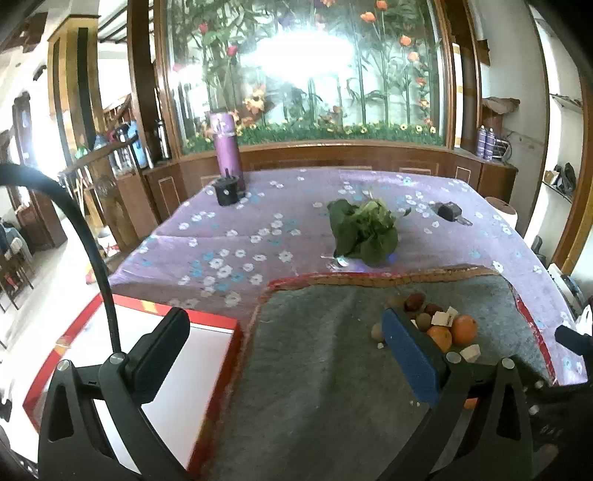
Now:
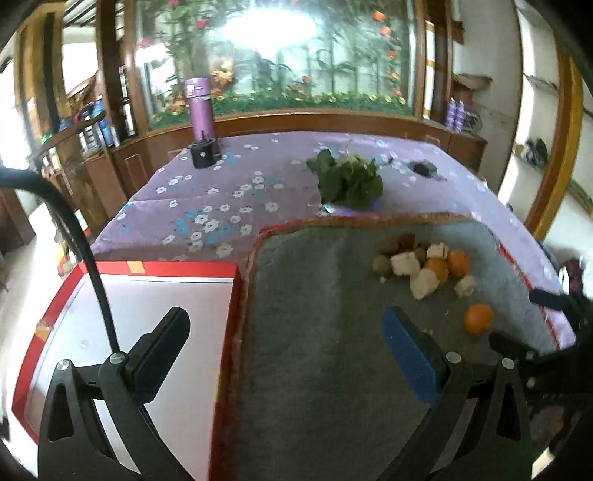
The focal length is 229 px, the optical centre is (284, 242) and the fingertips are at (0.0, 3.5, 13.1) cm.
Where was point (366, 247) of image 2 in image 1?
[372, 308]
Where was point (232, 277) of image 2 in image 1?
[232, 330]
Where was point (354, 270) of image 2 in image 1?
[353, 333]
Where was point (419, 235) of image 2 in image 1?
[430, 294]
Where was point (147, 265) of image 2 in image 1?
[159, 307]
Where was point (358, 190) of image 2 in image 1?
[374, 242]
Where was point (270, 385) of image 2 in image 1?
[249, 435]
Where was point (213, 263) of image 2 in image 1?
[216, 315]
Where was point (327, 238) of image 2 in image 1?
[332, 297]
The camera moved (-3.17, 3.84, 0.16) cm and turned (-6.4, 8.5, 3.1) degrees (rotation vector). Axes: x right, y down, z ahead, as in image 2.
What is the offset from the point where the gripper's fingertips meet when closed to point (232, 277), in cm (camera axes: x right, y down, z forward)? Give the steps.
Same point in image 1: (232, 330)
Lens distortion: too large to triangulate
Depth by eye ≈ 22.9 cm
Right of the camera ≈ -5.3 cm
Down from the camera ≈ 3.7 cm
From the fingertips = (right, down, depth) − fingertips = (-5.3, 3.7, 22.9) − (0.0, 3.5, 13.1) = (-5.3, 0.2, 9.8) cm
Is that point where the fingertips would close? no
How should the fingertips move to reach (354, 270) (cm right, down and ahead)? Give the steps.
Same point in image 1: (353, 333)
Lens distortion: too large to triangulate
Depth by eye ≈ 24.0 cm
Right of the camera ≈ 7.6 cm
Down from the camera ≈ 3.1 cm
From the fingertips = (right, down, depth) − fingertips = (7.6, 3.1, 24.0) − (0.0, 3.5, 13.1) = (7.6, -0.4, 10.9) cm
Is that point where the fingertips would close? no
